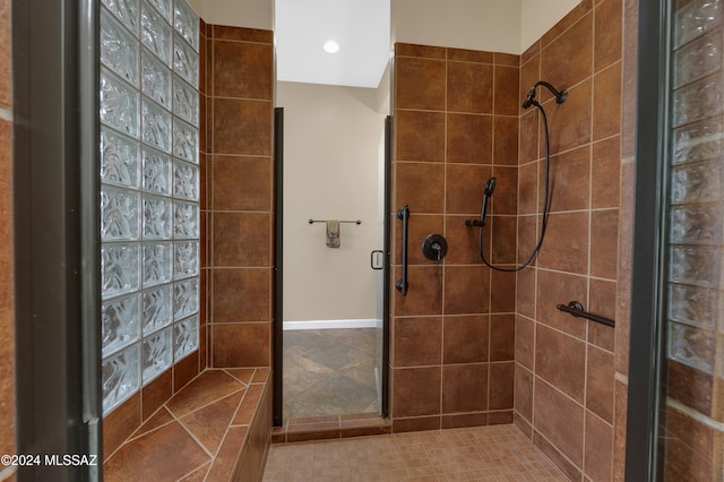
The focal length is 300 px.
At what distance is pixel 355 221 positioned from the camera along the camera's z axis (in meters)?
3.18

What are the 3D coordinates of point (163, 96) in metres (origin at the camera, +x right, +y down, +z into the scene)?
(-0.76, -0.55, 1.13)

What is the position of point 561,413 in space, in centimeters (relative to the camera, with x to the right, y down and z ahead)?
(90, 78, 133)

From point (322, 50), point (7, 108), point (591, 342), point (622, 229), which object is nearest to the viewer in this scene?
point (7, 108)

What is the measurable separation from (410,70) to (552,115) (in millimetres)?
722

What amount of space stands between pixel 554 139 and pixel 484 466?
154 centimetres

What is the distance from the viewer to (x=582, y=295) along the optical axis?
1.25 meters

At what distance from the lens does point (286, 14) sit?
2100mm

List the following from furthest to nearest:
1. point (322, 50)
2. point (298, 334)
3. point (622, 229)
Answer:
1. point (298, 334)
2. point (322, 50)
3. point (622, 229)

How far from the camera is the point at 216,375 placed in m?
1.38

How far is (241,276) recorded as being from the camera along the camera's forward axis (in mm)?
1437

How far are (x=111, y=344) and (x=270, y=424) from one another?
885 millimetres

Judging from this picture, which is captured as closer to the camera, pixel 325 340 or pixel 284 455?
pixel 284 455

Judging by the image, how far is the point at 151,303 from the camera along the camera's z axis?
1.07 metres

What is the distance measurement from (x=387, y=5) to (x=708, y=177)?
7.54 ft

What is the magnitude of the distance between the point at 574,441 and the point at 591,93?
4.81 feet

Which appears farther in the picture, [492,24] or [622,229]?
[492,24]

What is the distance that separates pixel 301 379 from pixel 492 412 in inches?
47.6

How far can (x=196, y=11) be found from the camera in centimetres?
133

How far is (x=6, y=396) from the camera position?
0.24 metres

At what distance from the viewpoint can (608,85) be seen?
114cm

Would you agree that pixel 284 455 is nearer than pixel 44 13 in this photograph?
No

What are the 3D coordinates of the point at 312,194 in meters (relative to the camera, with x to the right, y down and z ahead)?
(-0.52, -0.50, 3.14)
